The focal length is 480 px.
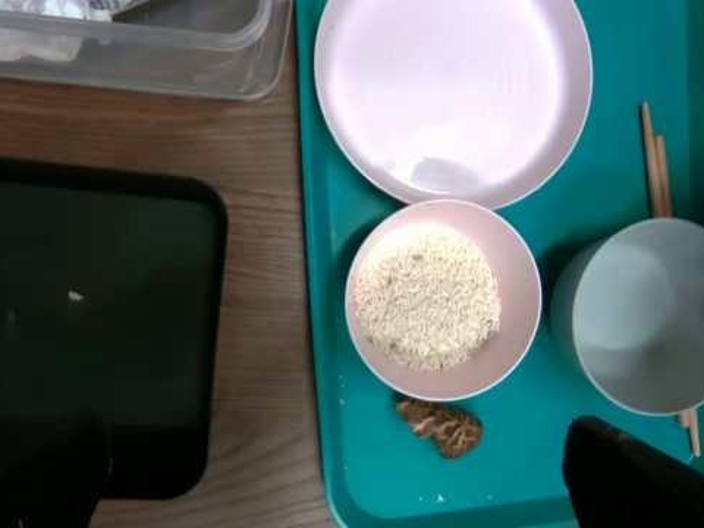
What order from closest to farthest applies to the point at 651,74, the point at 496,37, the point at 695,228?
the point at 695,228 < the point at 496,37 < the point at 651,74

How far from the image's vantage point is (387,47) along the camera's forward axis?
12.61 inches

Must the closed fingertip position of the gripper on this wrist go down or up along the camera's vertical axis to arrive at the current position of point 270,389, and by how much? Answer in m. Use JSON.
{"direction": "down", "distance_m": 0.050}

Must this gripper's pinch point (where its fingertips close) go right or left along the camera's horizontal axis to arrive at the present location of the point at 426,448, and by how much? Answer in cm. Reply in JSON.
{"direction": "right", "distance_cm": 5.5}

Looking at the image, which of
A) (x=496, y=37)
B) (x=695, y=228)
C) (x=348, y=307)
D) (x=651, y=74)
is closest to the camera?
(x=348, y=307)

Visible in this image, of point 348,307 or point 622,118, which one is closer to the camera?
point 348,307

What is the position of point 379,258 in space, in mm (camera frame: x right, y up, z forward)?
(18, 3, 315)

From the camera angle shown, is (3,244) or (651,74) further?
(651,74)

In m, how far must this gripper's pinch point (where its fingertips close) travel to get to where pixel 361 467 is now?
0.255

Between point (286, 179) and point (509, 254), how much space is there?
0.497 feet

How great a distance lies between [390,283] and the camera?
1.031ft

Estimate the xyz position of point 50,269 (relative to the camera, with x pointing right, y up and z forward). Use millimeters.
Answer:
(-190, -3, 293)

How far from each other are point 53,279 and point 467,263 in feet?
0.873

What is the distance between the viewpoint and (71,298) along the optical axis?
295 mm

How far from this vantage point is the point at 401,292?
0.314 m

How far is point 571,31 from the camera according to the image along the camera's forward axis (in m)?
0.325

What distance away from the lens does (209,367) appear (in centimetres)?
30.9

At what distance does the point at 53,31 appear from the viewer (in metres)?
0.204

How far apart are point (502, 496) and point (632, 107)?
11.78 inches

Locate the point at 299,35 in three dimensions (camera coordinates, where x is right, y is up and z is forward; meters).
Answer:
(-0.034, 0.146, 0.305)

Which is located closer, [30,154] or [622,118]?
[30,154]

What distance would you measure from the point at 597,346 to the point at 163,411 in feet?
0.998

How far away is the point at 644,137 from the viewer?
0.354 m

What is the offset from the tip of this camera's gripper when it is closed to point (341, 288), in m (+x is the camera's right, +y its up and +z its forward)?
(-0.004, 0.018, 0.226)

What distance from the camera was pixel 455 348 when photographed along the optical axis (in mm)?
314

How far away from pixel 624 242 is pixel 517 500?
0.657 ft

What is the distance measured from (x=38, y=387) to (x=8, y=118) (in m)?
0.171
